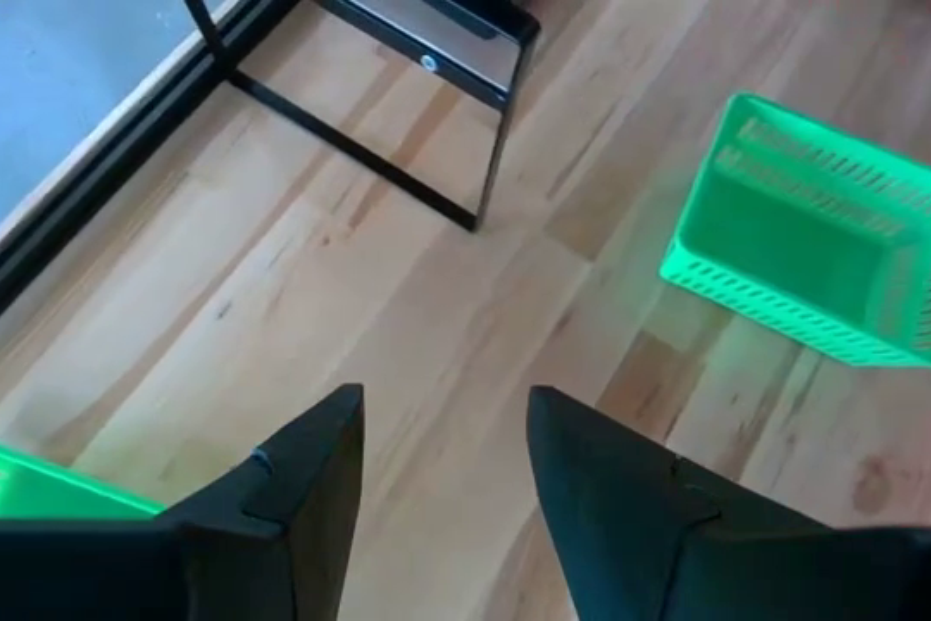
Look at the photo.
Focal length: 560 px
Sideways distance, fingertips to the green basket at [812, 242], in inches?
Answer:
9.8 right
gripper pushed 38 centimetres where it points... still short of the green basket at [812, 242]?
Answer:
no
